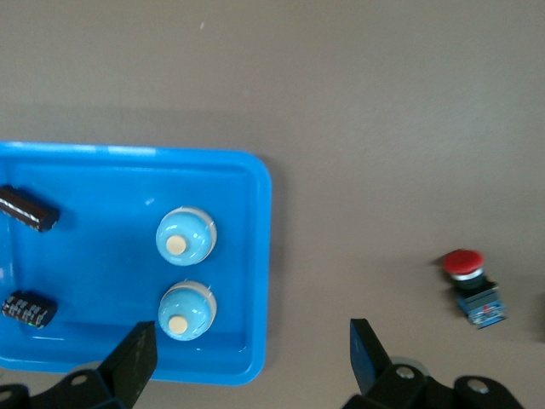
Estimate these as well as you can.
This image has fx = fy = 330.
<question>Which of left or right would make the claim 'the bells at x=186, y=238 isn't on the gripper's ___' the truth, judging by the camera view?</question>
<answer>right</answer>
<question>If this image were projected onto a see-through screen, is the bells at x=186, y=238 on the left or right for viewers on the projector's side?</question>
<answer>left</answer>
